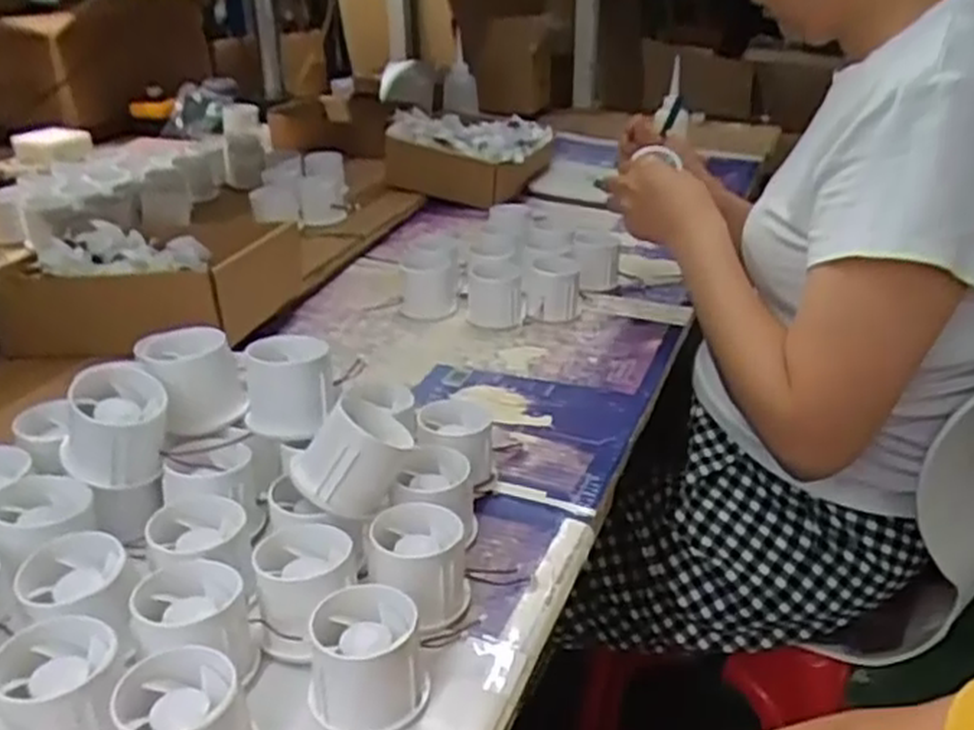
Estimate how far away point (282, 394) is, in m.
0.513
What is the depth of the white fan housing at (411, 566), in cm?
47.3
